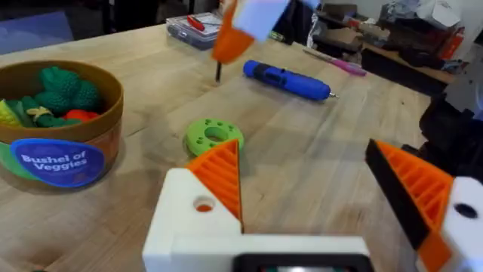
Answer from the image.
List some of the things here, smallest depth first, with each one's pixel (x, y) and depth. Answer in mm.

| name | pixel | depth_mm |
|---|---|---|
| green toy broccoli | [64, 91] | 309 |
| red toy vegetable | [83, 115] | 316 |
| green ring | [201, 135] | 410 |
| blue electric screwdriver | [302, 85] | 610 |
| clear plastic box | [179, 28] | 722 |
| red tool | [193, 21] | 731 |
| pink handled tool | [353, 69] | 842 |

